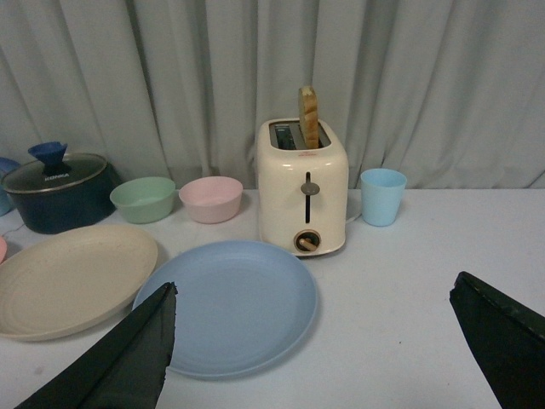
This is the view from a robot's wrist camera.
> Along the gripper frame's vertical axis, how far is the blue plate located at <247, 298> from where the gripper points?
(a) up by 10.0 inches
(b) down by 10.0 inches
b
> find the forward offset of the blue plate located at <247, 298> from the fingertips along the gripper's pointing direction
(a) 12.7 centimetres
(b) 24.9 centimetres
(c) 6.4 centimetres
b
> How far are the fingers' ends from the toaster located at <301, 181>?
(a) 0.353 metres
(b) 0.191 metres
a
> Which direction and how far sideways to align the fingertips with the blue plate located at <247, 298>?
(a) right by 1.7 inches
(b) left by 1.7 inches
b
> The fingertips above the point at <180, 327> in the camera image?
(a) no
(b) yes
b
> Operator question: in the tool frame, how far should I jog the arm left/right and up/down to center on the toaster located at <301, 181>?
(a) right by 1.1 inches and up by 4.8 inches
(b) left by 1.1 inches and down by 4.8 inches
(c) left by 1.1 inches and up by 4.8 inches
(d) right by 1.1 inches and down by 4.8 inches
d
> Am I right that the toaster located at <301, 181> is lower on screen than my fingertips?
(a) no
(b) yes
a
